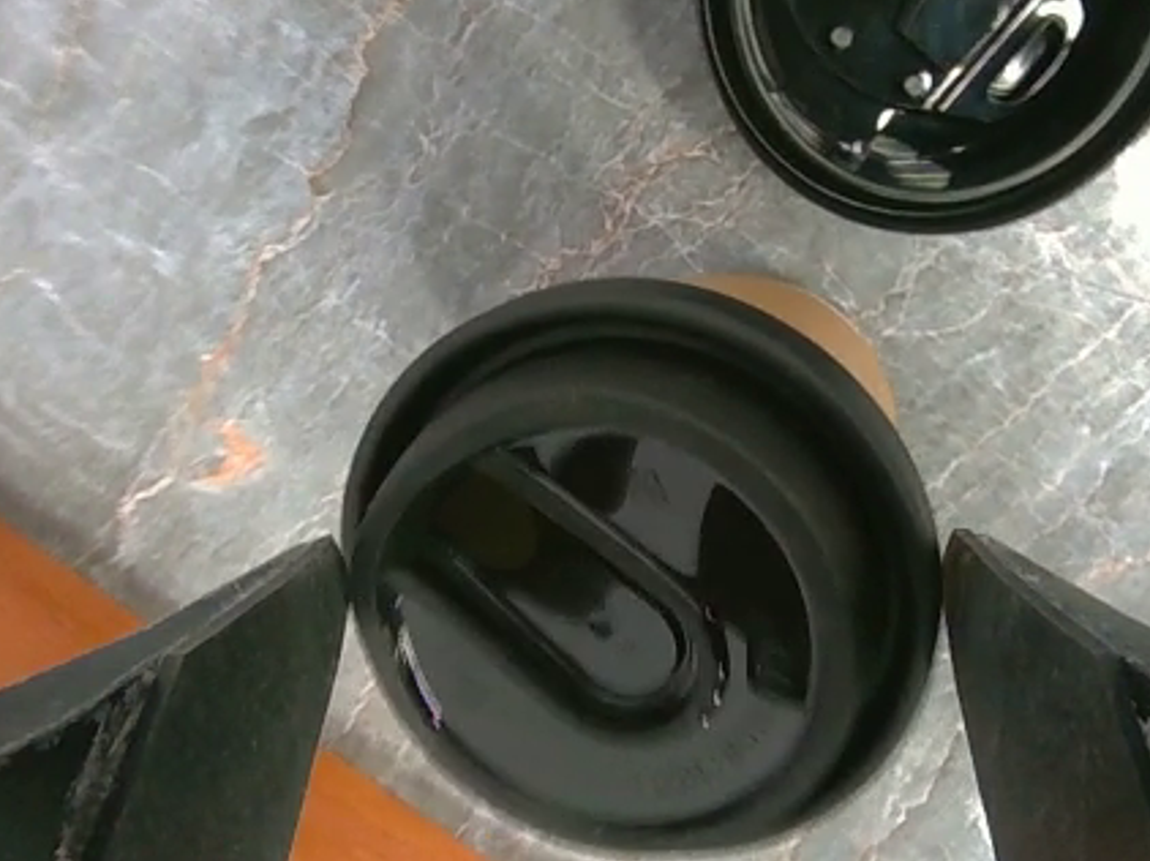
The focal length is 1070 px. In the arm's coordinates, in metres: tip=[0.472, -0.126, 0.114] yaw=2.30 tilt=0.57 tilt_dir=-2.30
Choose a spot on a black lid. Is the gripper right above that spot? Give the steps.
Black lid: at (647, 573)
Spot straight below the gripper: (641, 562)
Error right in the picture: about 0.001 m
Error up in the picture: about 0.003 m
Picture right, in the arm's axes = (cos(yaw), sin(yaw)) = (cos(2.30), sin(2.30)) = (-0.666, 0.746)
Picture up, in the arm's axes = (-sin(yaw), cos(yaw)) = (-0.746, -0.666)
Move = error right * picture right + error up * picture up = 0.001 * (-0.666, 0.746) + 0.003 * (-0.746, -0.666) = (-0.003, -0.001) m
New position = tip + move = (0.472, -0.126) + (-0.003, -0.001) = (0.469, -0.127) m
Distance to move = sqrt((-0.003)^2 + (-0.001)^2) = 0.003 m
Lined up (within 0.02 m)? 0.003 < 0.02, so yes
